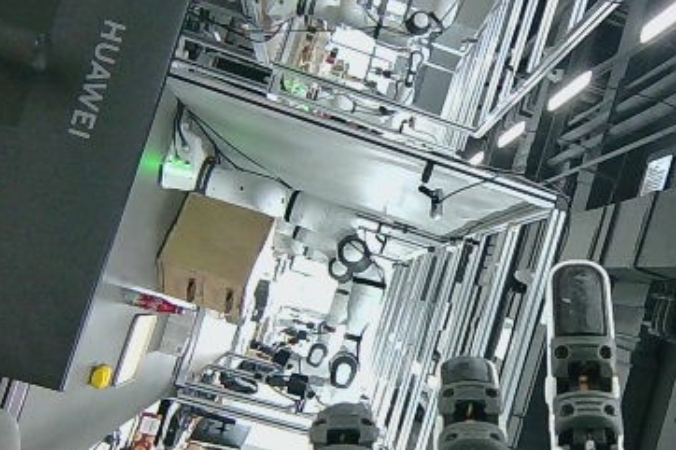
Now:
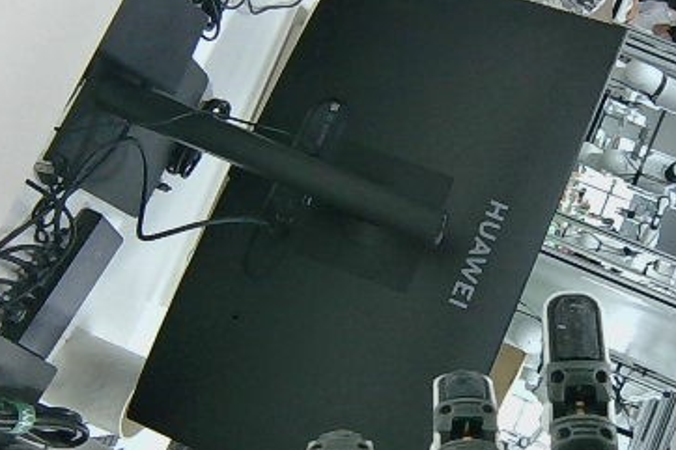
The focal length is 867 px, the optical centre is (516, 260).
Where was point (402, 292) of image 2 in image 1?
[15, 125]
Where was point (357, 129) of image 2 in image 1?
out of view
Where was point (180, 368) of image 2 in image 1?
out of view
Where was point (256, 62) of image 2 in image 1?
out of view
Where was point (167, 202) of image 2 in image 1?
out of view
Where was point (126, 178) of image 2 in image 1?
out of view
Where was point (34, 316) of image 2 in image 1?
out of view
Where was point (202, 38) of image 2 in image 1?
out of view
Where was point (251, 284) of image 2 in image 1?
out of view
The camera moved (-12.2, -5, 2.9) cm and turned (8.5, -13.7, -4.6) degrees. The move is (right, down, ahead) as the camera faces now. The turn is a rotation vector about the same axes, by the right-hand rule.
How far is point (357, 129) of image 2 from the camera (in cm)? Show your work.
Same point in image 1: out of view, so can't triangulate
Depth ≈ 76.8 cm
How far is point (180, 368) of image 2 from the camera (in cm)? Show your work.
Same point in image 1: out of view, so can't triangulate
Depth ≈ 75.3 cm
